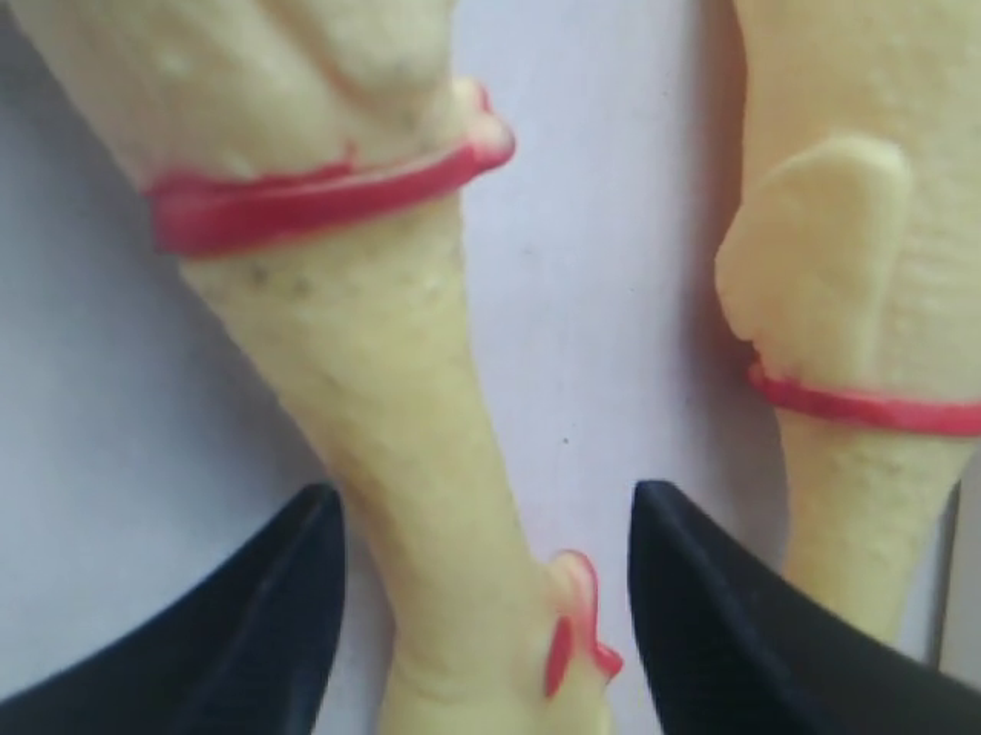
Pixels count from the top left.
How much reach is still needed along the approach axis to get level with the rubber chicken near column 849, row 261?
Projected onto the approach axis, the distance from the fingertips to the rubber chicken near column 849, row 261 comes to 0.041 meters.
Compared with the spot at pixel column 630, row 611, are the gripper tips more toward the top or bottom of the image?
The gripper tips are closer to the top edge than the spot at pixel column 630, row 611.
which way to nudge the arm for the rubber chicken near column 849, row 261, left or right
The rubber chicken near column 849, row 261 lies to the gripper's right.
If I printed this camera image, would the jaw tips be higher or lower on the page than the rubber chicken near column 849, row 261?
The jaw tips are lower in the camera image.
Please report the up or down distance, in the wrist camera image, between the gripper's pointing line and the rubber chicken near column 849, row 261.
In the wrist camera image, the vertical offset of the rubber chicken near column 849, row 261 from the gripper's pointing line is 0.034 meters up.
